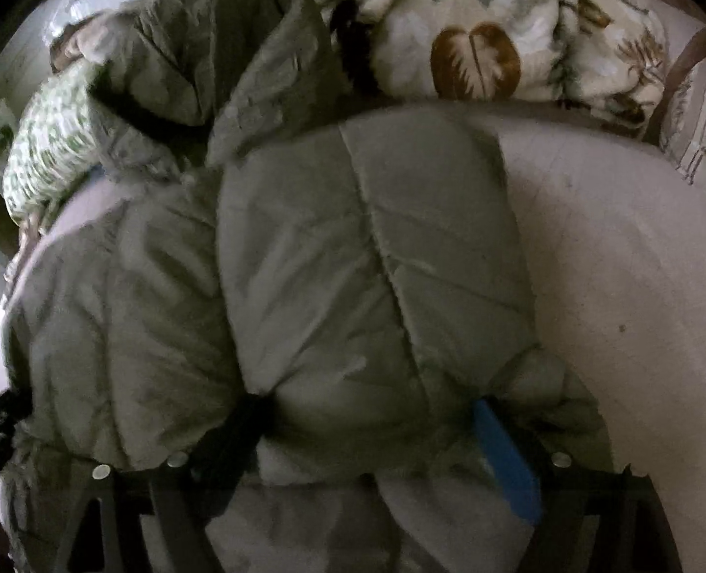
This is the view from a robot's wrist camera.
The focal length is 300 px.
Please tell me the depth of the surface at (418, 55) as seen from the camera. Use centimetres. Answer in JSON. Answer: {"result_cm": 27.3}
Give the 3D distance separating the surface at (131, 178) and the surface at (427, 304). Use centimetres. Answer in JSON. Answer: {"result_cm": 32.9}
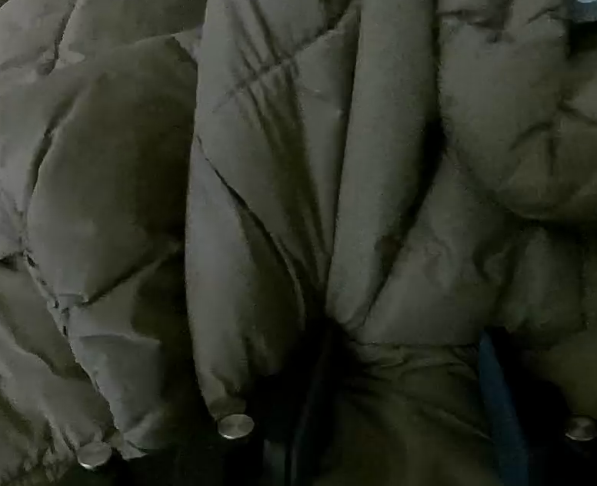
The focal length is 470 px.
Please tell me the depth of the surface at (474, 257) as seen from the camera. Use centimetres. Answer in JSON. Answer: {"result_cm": 9.9}
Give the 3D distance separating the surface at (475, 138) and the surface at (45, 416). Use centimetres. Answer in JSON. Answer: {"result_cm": 11.7}
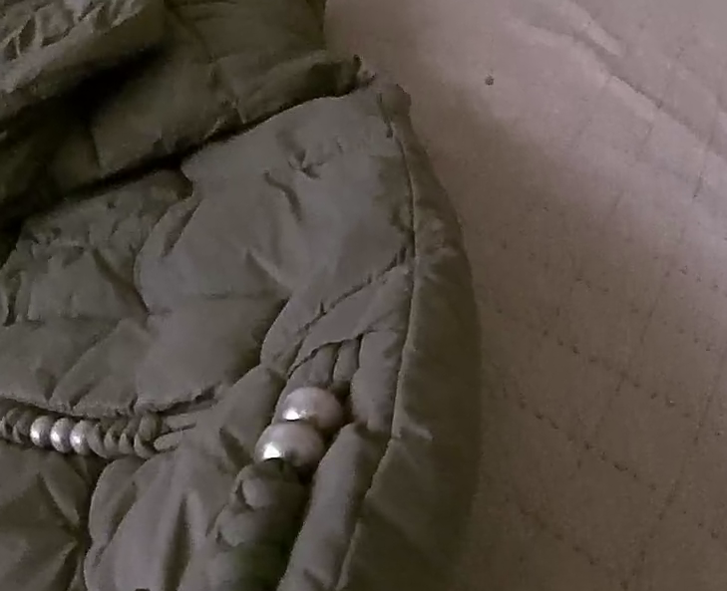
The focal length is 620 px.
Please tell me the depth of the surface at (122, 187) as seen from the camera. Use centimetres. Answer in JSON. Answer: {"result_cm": 28.1}
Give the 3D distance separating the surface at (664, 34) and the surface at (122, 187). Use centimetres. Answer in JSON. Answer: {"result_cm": 39.0}
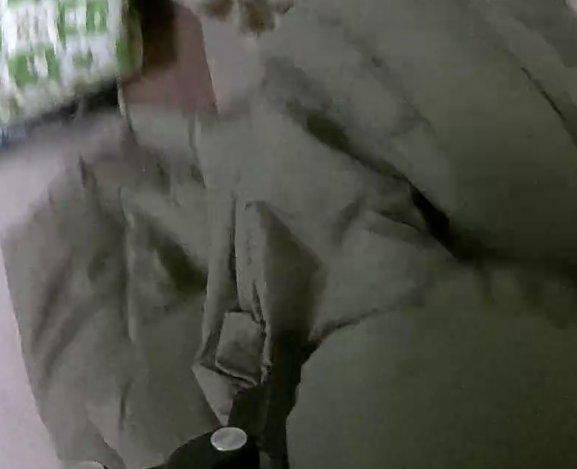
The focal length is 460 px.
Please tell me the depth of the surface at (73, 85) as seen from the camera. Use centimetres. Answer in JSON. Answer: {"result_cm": 36.1}
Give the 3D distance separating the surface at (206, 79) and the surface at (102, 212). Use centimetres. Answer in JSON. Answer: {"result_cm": 29.8}
